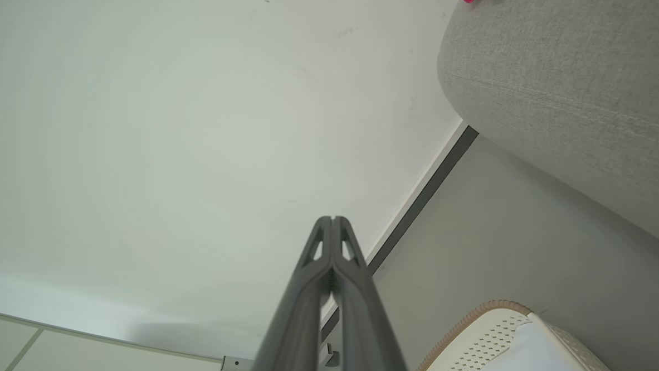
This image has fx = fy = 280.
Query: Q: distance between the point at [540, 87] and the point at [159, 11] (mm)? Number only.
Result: 667
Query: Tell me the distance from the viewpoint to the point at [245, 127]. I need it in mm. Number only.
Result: 676
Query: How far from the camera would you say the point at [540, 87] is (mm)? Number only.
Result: 223
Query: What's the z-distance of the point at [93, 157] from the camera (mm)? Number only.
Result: 672
